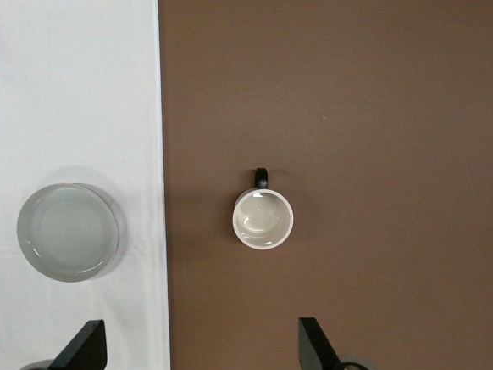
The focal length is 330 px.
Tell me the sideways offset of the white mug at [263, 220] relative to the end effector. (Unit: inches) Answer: For the white mug at [263, 220]: 3.4 inches to the right.
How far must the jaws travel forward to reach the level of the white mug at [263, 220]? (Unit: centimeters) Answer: The white mug at [263, 220]: 42.4 centimeters.
